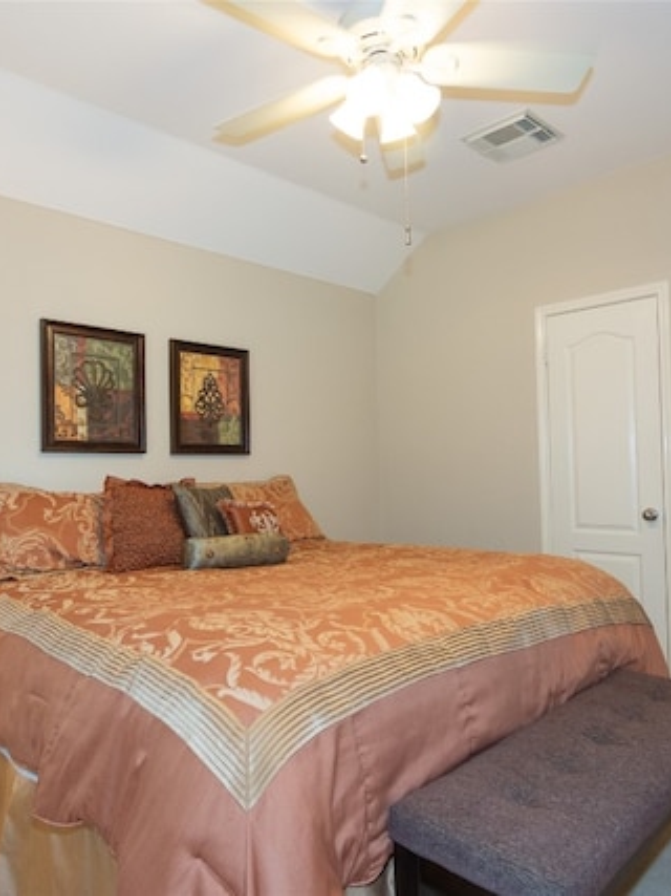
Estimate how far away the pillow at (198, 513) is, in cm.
283.8
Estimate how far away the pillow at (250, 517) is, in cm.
293.6
